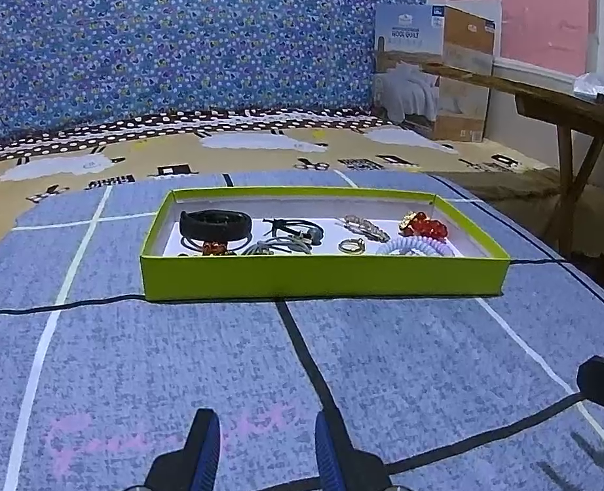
range offset the spot at pixel (432, 160) behind the green tray seen at (323, 278) - 0.784 m.
farthest of the spot at pixel (412, 135) and the spot at pixel (73, 265) - The spot at pixel (412, 135).
nearest to cam (the spot at pixel (392, 13)|the spot at pixel (60, 4)) - The spot at pixel (60, 4).
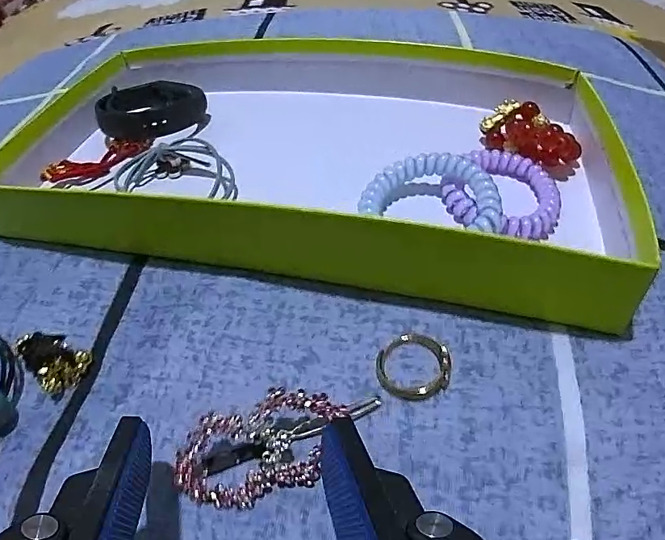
range offset the spot at pixel (16, 170) behind the green tray seen at (317, 258) - 0.050 m.
farthest of the spot at pixel (124, 37) and the spot at pixel (389, 356) - The spot at pixel (124, 37).
nearest to cam (the spot at pixel (616, 283)|the spot at pixel (430, 116)) - The spot at pixel (616, 283).
